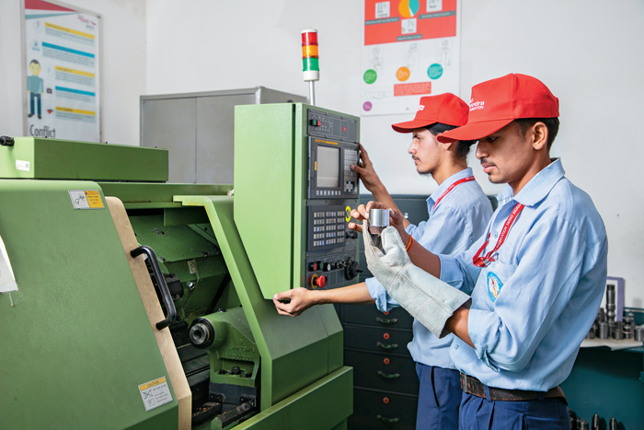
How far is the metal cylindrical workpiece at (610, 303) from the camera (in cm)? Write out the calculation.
Edge pixels: (610, 284), (610, 321)
Actual size ~ 20.7 cm
Apparent size = 321 - 284 = 37 px
Focal length ~ 510 px
Distance from the camera = focal length * actual size / apparent size = 510 * 20.7 / 37 = 285.3 cm
